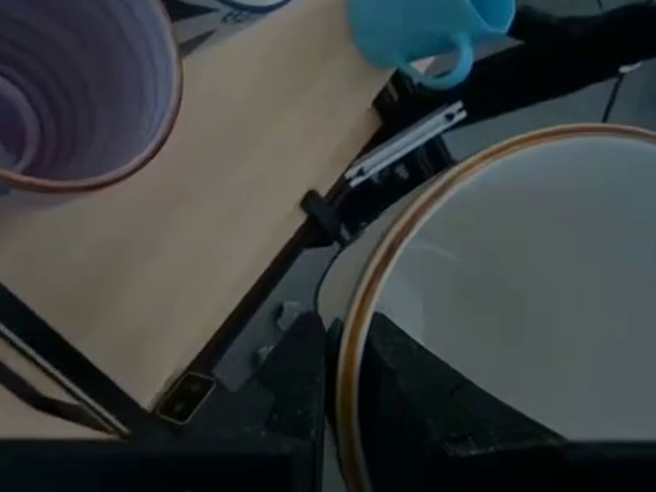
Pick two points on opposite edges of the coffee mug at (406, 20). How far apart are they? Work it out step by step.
Actual span: about 11.9 cm
Endpoints: (348, 20), (511, 20)
Apparent span = 511 - 348 = 163 px
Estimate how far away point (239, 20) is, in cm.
19.8
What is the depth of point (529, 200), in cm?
11.3
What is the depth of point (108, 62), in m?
0.188
